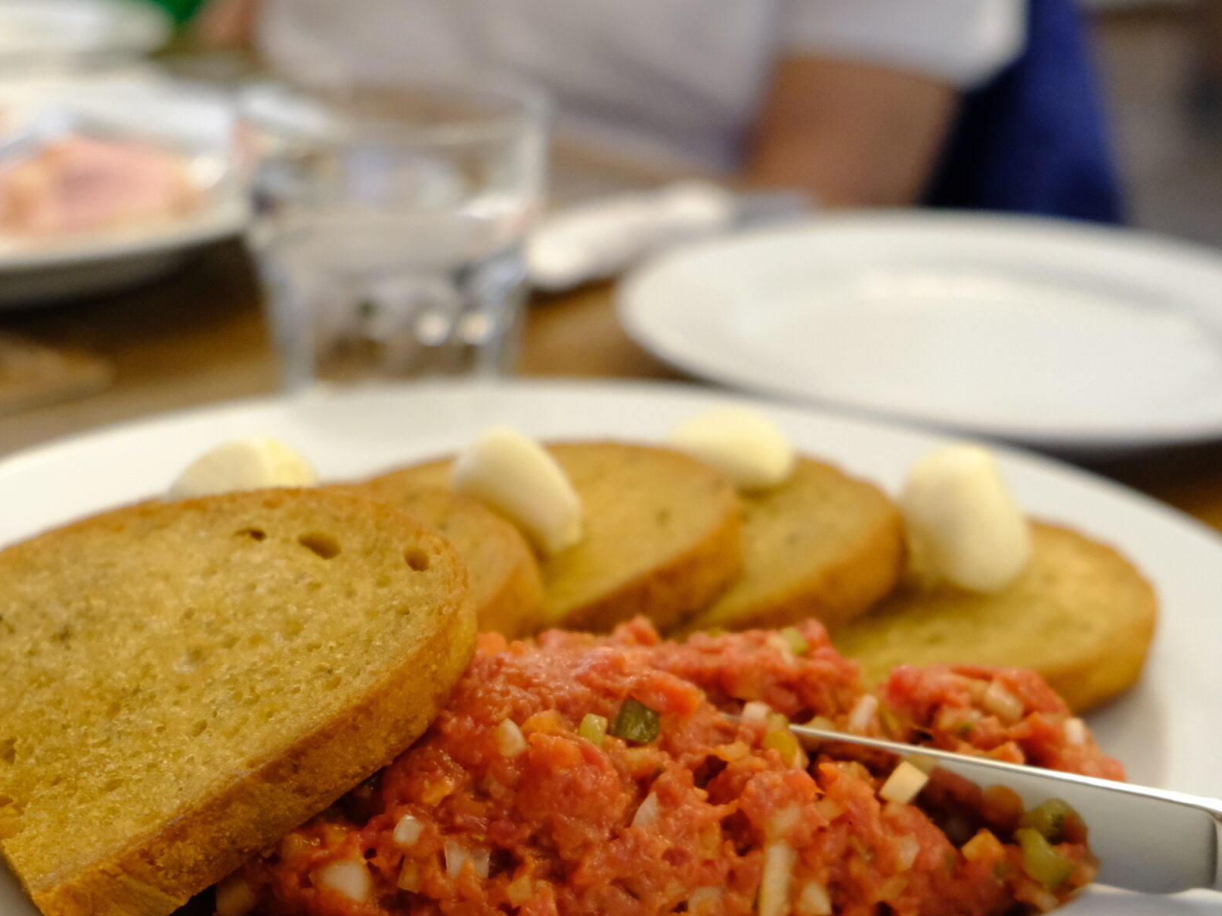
In this photo, of the drinking glass seen at (394,226) and the grilled bread slice seen at (172,685), the more distant one is the drinking glass.
The true width of the drinking glass seen at (394,226) is 7.4 centimetres.
Between the blurred plate in background seen at (1000,325) and the grilled bread slice seen at (172,685), the distance is 34.9 centimetres.
